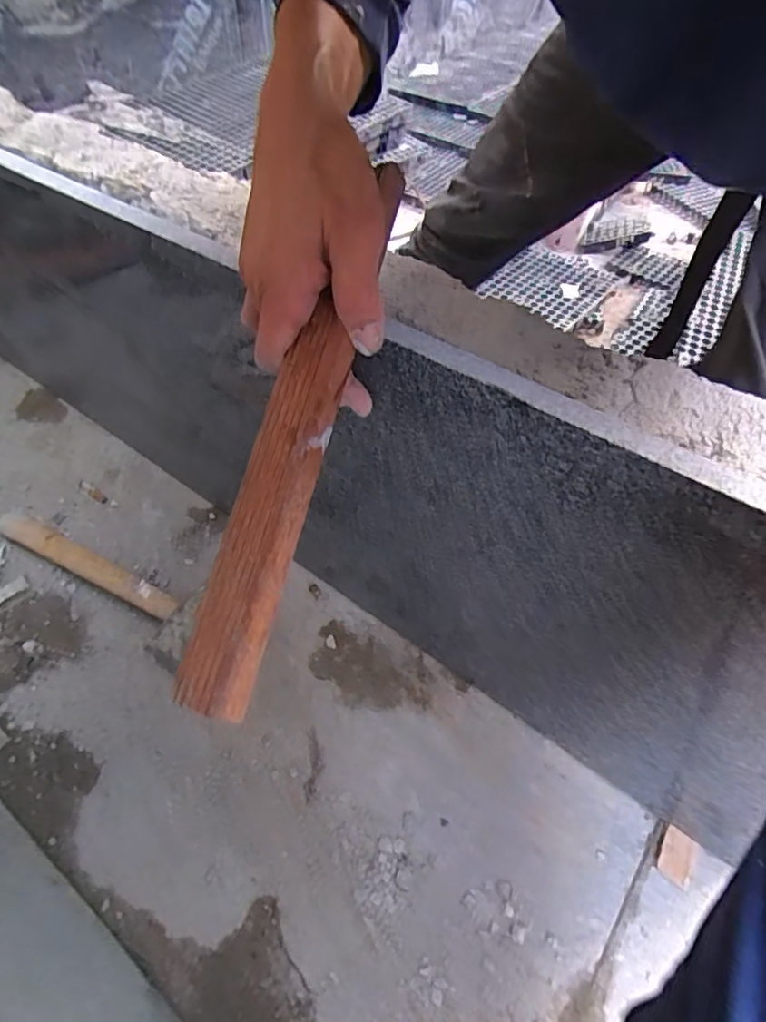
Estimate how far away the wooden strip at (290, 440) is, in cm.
28.8
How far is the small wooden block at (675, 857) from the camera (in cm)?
50.2
